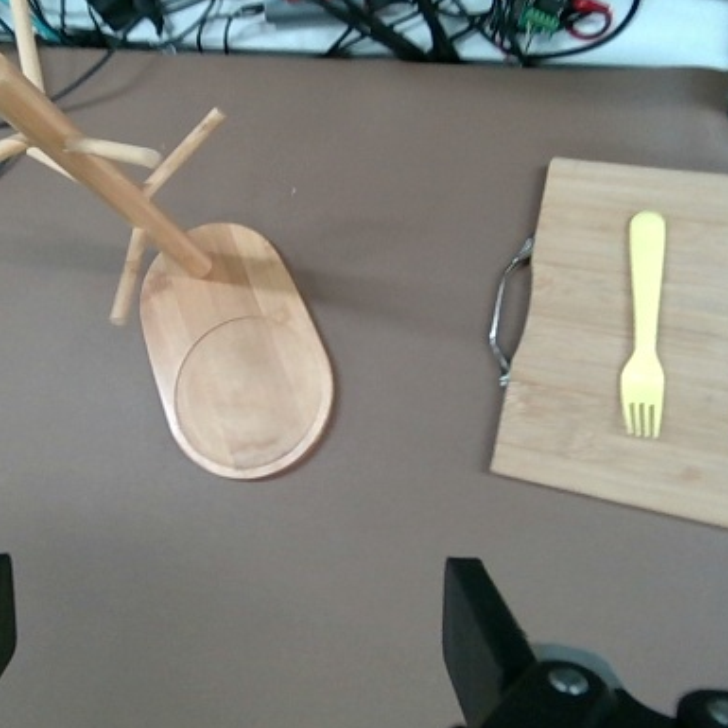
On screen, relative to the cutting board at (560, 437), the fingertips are lower.
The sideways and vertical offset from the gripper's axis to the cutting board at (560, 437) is 203mm to the right and 45mm down.
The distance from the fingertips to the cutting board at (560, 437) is 387mm.
